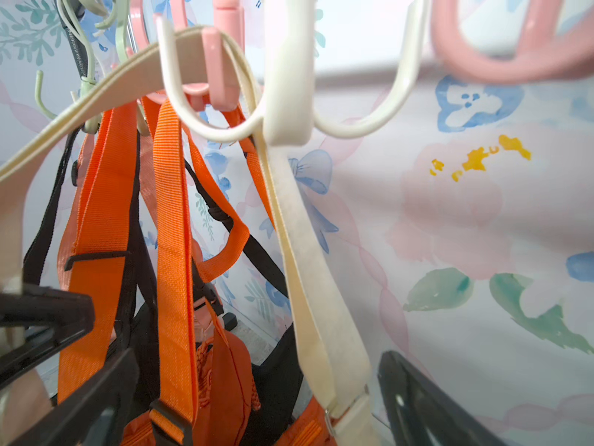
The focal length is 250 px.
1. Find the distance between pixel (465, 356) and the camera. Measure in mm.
Its depth is about 339 mm.
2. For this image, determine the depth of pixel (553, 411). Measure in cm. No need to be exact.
30 cm from the camera.
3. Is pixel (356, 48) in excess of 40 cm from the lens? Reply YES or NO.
NO.
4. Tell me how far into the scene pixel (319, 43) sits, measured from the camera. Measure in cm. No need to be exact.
Looks like 32 cm.
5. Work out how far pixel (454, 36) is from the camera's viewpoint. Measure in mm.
Roughly 252 mm.
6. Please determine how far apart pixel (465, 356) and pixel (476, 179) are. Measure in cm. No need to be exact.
roughly 21 cm
